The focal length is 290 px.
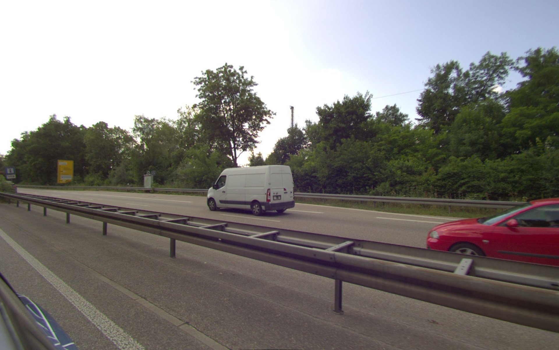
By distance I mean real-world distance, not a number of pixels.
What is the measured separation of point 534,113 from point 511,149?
3411mm

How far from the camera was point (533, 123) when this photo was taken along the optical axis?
78.3 feet

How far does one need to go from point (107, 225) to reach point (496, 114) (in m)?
32.6

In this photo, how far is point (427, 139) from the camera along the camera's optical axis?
2992 centimetres

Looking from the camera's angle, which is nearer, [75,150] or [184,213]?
[184,213]

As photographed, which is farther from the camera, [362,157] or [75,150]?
[75,150]

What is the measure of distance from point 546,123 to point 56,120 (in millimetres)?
92191

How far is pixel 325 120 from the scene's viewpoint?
3582 cm

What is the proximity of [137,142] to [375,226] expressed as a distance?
4553cm

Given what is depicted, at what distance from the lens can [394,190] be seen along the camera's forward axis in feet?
59.6

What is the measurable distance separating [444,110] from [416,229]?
32961mm

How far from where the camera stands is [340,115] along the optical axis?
110ft

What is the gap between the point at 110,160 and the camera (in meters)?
67.9

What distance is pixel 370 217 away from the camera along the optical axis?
13.7m

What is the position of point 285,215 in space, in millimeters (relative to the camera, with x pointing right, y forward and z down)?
(474, 13043, 1791)

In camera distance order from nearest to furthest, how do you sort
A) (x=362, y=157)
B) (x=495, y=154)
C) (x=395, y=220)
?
1. (x=395, y=220)
2. (x=362, y=157)
3. (x=495, y=154)

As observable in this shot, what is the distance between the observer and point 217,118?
28207 mm

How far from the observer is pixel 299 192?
42.6 ft

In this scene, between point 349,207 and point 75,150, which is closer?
point 349,207

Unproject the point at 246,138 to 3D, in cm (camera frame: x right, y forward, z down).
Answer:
(-290, 2968, -353)

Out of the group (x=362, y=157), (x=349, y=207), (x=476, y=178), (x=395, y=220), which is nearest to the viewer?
(x=395, y=220)

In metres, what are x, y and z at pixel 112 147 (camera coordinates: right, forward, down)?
(-36.79, 65.84, -5.93)

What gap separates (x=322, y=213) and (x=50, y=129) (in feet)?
254
